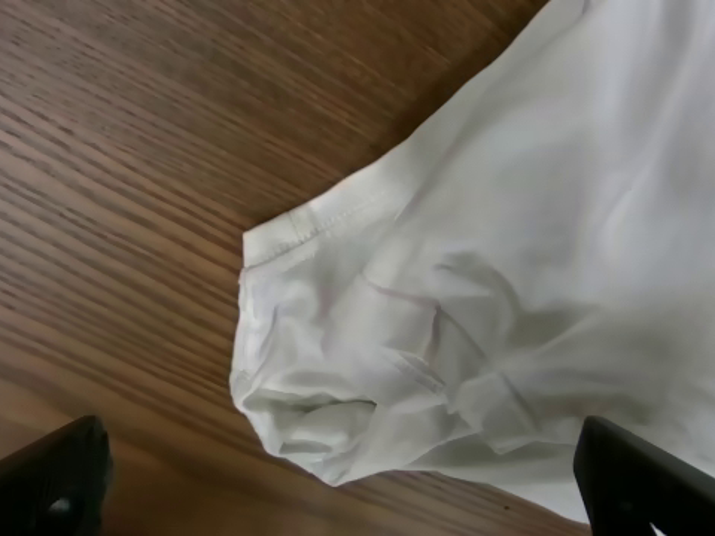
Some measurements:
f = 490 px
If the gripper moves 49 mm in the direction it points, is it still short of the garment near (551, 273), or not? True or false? True.
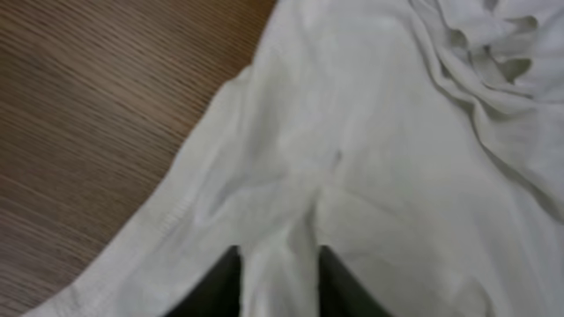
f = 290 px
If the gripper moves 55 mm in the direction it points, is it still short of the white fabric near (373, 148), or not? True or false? True.
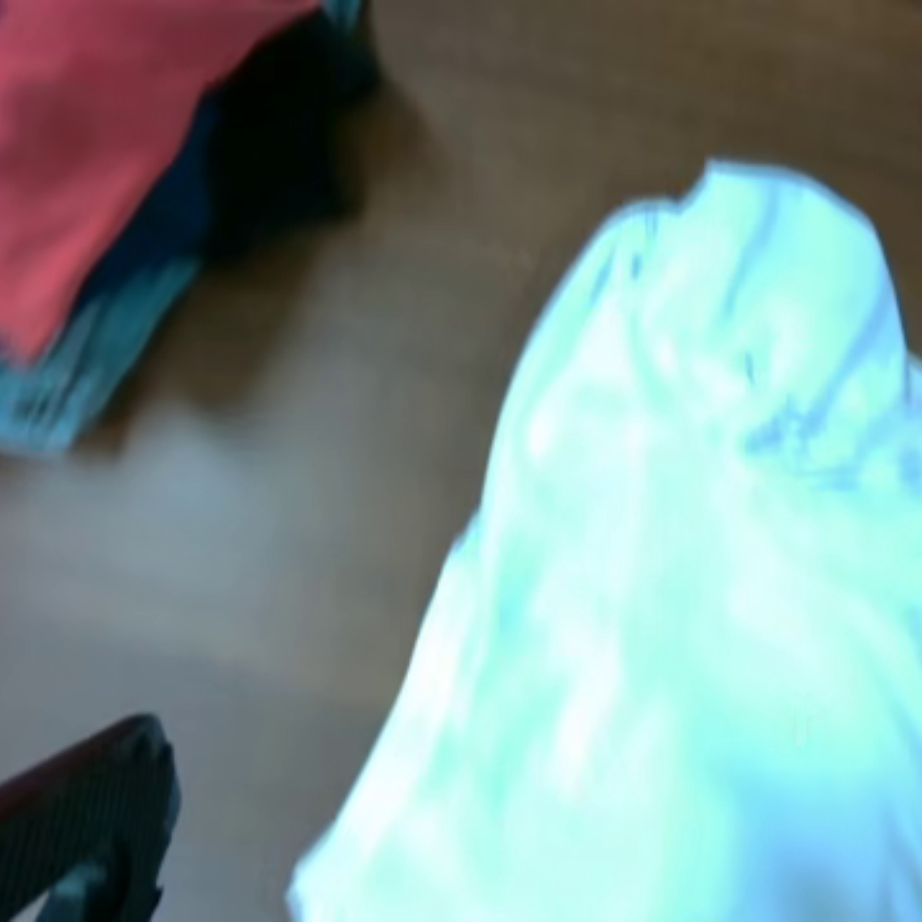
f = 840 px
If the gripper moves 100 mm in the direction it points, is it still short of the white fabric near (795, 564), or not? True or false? True.
